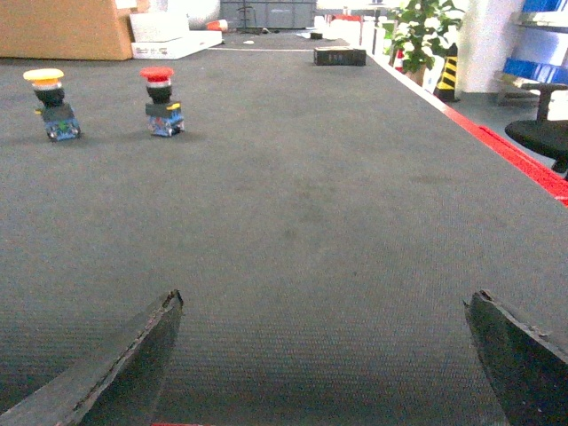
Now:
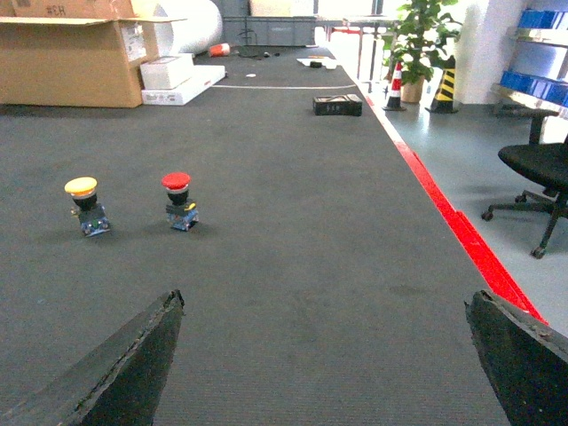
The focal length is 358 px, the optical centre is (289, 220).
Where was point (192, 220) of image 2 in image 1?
[176, 126]
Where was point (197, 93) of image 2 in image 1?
[191, 52]
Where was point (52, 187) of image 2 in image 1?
[20, 108]
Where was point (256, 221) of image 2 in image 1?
[250, 131]
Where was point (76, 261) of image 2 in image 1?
[35, 157]
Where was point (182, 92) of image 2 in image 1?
[175, 48]
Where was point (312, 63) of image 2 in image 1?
[313, 34]
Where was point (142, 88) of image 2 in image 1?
[132, 40]
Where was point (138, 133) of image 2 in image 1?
[124, 76]
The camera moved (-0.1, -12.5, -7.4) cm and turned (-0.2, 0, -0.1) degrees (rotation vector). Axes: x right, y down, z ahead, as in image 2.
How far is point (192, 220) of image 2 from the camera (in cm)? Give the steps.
Same point in image 1: (176, 126)
Lens distortion: small
With the camera's turn undone = (176, 126) rotated by (0.2, 0, 0.1) degrees = (176, 124)
Parallax in y = 124 - 220 = -96 px
Pixels from centre = 124 - 220 = -96 px
Depth = (focal length · move down - pixels from centre · move ahead) / parallax = (358 · (-12.5) - (-96) · (-7.4)) / (-96) = (-4475 - 710.4) / (-96) = -5185.4 / (-96) = 54.0 cm
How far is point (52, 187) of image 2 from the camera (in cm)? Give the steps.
Same point in image 1: (20, 108)
Lens distortion: small
With the camera's turn undone = (20, 108) rotated by (0.2, 0, 0.1) degrees = (20, 106)
Parallax in y = 106 - 187 = -81 px
Pixels from centre = 106 - 220 = -114 px
Depth = (focal length · move down - pixels from centre · move ahead) / parallax = (358 · (-12.5) - (-114) · (-7.4)) / (-81) = (-4475 - 843.6) / (-81) = -5318.6 / (-81) = 65.7 cm
